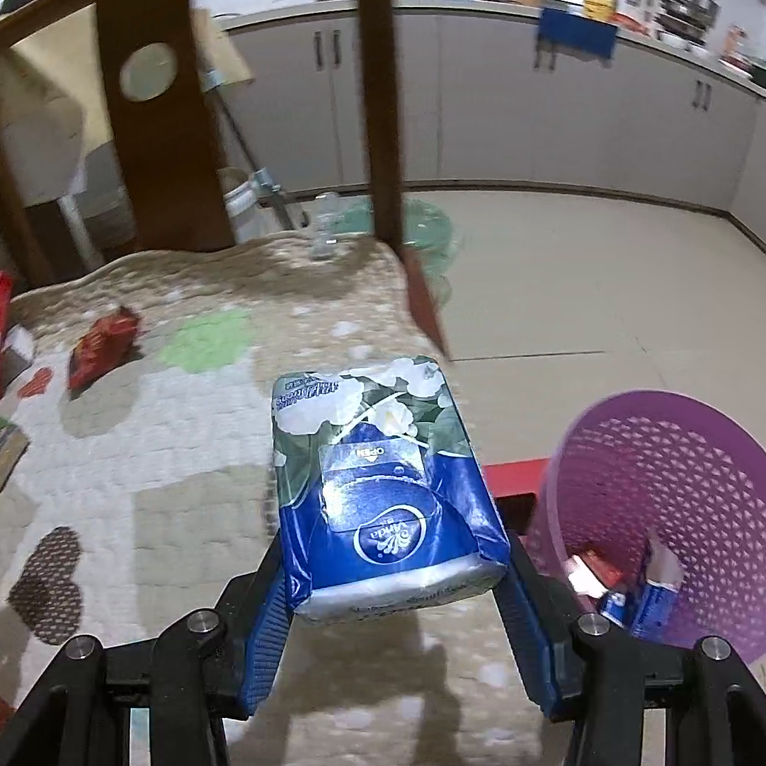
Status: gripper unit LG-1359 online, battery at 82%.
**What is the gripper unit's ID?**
The gripper unit's ID is LG-1359.

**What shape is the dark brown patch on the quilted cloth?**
A heart

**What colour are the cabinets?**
Light grey

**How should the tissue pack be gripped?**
Gently, by its sides

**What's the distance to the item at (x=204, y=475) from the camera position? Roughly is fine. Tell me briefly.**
Approximately 9 inches.

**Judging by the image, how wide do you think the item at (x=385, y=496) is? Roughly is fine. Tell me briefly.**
About 2 inches.

